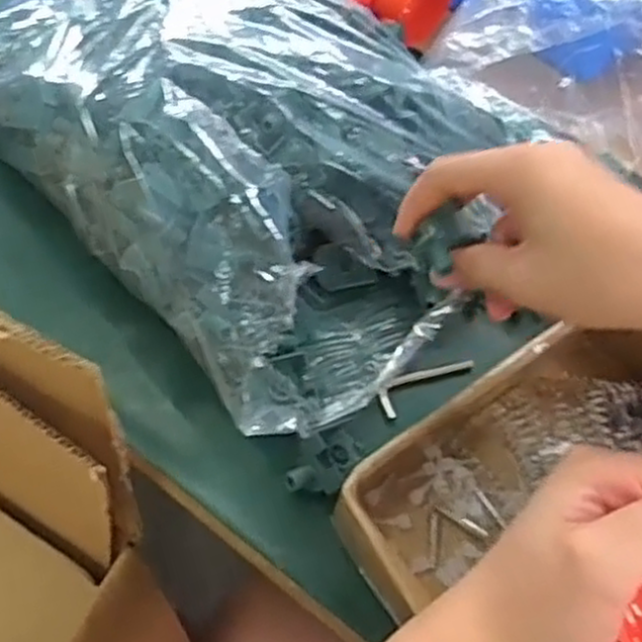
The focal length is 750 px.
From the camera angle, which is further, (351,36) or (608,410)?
(351,36)

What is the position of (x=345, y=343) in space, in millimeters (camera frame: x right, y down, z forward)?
(13, 11, 438)

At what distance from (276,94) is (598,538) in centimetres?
25.9

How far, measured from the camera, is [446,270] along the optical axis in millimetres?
347

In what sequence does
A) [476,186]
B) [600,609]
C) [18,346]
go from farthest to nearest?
1. [476,186]
2. [18,346]
3. [600,609]

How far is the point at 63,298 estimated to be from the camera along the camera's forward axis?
426 mm

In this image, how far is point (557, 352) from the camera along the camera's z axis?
0.437 metres

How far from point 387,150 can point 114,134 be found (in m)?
0.155

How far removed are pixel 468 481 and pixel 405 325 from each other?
96mm

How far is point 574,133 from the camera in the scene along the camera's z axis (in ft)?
1.818

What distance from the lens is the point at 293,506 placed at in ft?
1.260

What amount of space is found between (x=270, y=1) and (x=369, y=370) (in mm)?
226

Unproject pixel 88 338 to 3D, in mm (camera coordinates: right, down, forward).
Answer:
(-132, 10, 415)

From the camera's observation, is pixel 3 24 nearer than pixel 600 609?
No

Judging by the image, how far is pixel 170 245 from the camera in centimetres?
38.9

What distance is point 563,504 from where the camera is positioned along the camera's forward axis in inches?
10.99

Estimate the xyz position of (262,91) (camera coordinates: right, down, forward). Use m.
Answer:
(-0.032, -0.125, 0.392)

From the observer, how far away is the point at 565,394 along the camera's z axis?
0.405 meters

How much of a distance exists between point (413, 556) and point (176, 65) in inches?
10.76

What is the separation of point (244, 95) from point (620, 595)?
28.1 cm

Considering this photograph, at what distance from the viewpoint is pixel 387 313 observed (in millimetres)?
446

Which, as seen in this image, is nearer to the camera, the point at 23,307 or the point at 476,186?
the point at 476,186

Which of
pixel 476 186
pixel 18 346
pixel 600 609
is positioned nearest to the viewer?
pixel 600 609
